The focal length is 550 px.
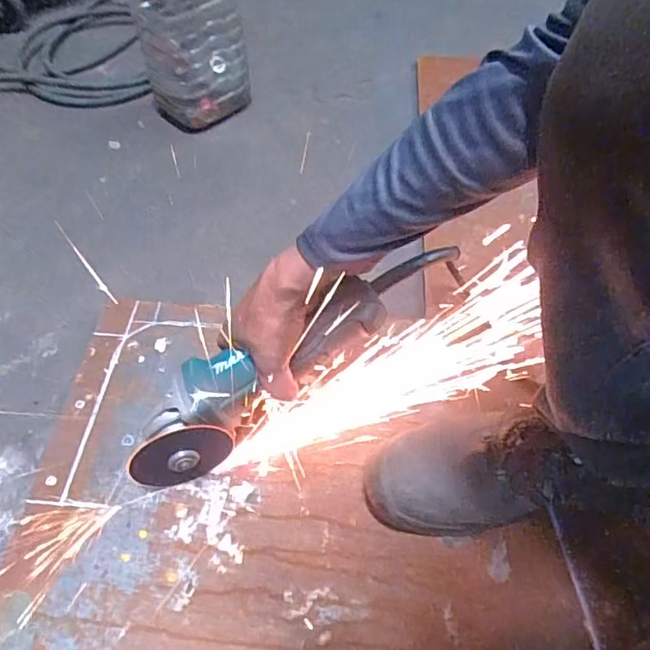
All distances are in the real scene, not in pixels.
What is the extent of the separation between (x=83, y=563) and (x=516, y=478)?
1.369 ft

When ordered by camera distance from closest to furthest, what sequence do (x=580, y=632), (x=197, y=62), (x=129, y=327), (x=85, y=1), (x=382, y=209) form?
(x=382, y=209) → (x=580, y=632) → (x=129, y=327) → (x=197, y=62) → (x=85, y=1)

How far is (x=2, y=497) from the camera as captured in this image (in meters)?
0.574

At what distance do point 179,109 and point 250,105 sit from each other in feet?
0.425

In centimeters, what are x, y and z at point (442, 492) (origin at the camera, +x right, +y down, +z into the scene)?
(10.8, 15.4, 50.8)

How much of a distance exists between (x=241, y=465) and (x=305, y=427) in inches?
3.10

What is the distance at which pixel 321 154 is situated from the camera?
946mm

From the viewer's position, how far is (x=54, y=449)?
0.594 metres

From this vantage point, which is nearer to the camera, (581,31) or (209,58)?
(581,31)

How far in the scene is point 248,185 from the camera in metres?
0.885

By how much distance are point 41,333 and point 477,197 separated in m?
0.593

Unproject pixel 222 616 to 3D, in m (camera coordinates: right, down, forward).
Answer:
(-0.094, 0.268, 0.500)

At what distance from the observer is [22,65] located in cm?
109.7

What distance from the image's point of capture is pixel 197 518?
1.810 ft

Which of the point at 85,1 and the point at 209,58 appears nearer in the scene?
the point at 209,58

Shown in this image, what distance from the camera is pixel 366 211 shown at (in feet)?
1.382

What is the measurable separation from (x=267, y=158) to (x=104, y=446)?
0.553 meters

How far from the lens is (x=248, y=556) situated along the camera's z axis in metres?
0.531

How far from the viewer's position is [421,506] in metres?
0.510

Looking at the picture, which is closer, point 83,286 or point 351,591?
point 351,591

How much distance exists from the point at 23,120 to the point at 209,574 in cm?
94.1

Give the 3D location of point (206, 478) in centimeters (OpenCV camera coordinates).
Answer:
(-12.5, 16.3, 57.4)

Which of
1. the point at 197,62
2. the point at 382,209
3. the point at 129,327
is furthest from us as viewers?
the point at 197,62
